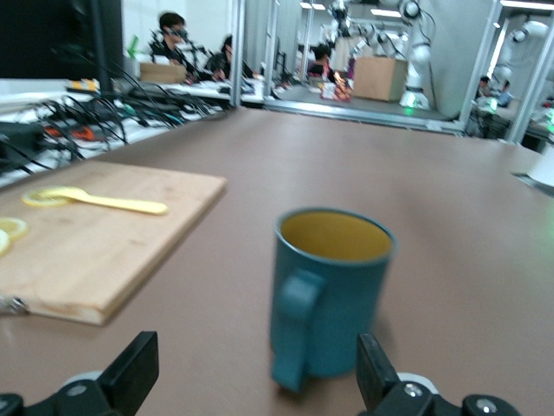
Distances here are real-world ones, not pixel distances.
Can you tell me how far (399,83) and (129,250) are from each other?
267.6 cm

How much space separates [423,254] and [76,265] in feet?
1.220

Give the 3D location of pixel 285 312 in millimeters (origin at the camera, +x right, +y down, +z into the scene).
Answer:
(5, 56, 180)

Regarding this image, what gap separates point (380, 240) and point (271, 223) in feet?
0.752

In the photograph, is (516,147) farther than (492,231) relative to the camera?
Yes

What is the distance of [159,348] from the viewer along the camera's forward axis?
0.779 feet

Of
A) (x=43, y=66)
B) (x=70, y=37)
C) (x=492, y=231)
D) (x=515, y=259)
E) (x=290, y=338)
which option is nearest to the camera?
(x=290, y=338)

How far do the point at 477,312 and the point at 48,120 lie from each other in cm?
88.0

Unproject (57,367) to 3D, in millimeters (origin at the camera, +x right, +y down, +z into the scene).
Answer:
(-142, 103, 216)

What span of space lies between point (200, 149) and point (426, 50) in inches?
81.14

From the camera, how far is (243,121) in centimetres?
120.7

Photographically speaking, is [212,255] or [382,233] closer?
[382,233]

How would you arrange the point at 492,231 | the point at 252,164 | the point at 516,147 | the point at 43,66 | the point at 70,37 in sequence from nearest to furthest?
the point at 492,231 → the point at 252,164 → the point at 43,66 → the point at 70,37 → the point at 516,147

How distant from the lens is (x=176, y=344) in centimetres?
24.3

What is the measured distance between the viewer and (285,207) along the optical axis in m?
0.506

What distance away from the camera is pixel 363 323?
207mm

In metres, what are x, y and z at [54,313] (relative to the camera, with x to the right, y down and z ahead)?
(-0.167, 0.079, 0.251)

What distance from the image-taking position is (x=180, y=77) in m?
2.504

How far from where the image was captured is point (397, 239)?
1.434 ft

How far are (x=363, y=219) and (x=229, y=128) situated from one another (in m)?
0.874

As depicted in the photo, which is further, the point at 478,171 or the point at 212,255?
the point at 478,171

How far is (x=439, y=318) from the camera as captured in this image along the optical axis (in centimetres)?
29.6

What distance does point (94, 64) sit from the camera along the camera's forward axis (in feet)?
3.176
